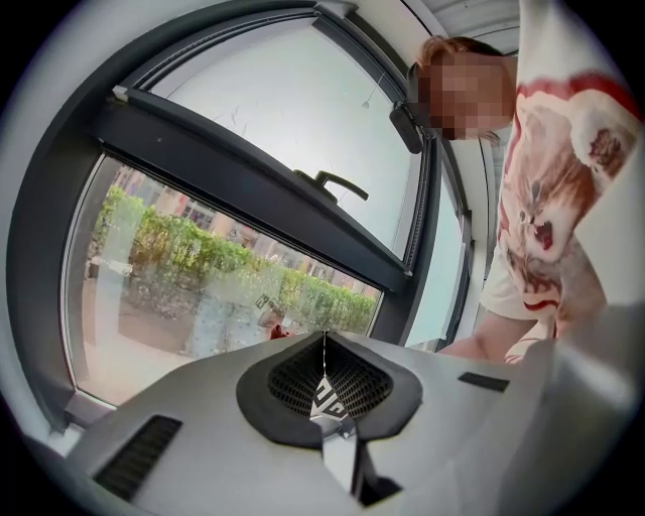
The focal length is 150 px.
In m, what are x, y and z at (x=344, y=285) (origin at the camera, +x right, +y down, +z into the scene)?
(0.064, 0.088, 0.444)

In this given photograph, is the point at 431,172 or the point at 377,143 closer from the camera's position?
the point at 377,143

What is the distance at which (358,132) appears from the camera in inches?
15.28

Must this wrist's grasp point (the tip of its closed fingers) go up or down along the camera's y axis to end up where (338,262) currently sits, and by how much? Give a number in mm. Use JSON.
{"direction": "up", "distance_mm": 40}

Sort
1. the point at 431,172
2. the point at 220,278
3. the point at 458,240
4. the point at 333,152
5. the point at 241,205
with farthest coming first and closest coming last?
the point at 458,240
the point at 431,172
the point at 333,152
the point at 220,278
the point at 241,205

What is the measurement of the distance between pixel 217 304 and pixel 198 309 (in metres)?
0.04

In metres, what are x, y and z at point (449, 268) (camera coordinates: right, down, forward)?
(1.095, 0.107, 1.087)

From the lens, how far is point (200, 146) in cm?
15.0

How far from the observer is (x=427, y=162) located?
1.801ft

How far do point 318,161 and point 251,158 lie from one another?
180mm

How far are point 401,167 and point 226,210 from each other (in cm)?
64.9

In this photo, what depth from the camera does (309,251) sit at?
322mm

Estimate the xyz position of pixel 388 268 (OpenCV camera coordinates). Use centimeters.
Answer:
(19.1, 3.6, 42.1)

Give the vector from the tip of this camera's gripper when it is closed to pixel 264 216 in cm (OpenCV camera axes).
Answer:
(-9.7, -11.5, 11.2)

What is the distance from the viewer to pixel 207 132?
0.15m

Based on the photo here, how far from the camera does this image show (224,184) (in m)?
0.18

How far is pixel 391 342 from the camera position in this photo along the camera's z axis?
0.44 metres

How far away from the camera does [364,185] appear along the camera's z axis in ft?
1.36

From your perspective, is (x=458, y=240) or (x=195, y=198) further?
(x=458, y=240)

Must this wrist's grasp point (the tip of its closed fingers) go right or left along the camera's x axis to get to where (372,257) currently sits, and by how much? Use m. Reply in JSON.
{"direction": "right", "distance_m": 0.117}

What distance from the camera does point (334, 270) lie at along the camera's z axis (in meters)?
0.41

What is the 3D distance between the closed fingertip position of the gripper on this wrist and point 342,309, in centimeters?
36.3

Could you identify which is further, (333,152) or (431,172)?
(431,172)

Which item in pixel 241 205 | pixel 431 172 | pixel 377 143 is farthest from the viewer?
pixel 431 172

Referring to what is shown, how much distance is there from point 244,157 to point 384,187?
1.445 ft

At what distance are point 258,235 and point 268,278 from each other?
97mm

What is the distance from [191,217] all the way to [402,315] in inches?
24.28
